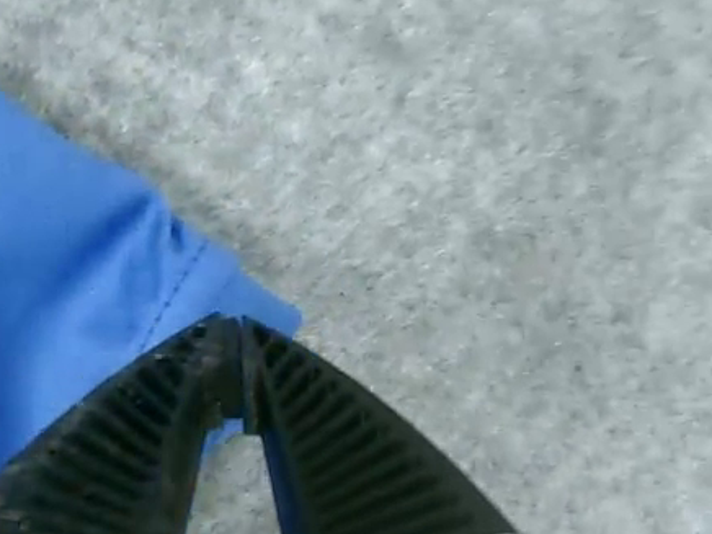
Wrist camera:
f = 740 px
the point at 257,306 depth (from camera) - 6.1 inches
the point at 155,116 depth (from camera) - 5.8 inches
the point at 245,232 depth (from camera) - 6.4 inches
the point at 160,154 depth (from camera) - 5.9 inches
